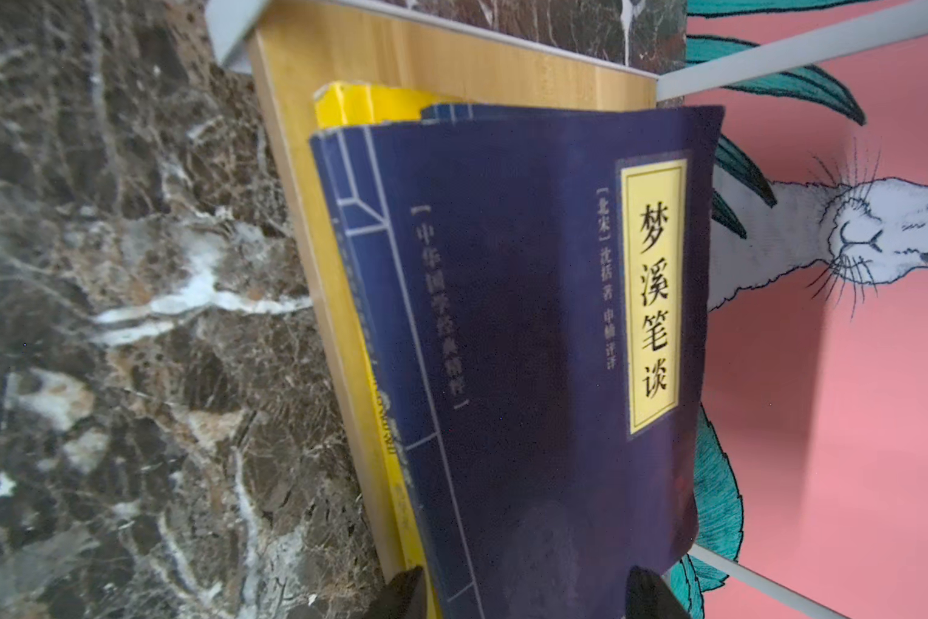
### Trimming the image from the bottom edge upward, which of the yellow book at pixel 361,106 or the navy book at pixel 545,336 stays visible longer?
the yellow book

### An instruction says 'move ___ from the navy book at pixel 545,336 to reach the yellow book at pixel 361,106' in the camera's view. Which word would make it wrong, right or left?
right

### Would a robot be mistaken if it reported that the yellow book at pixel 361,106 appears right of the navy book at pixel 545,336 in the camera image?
yes

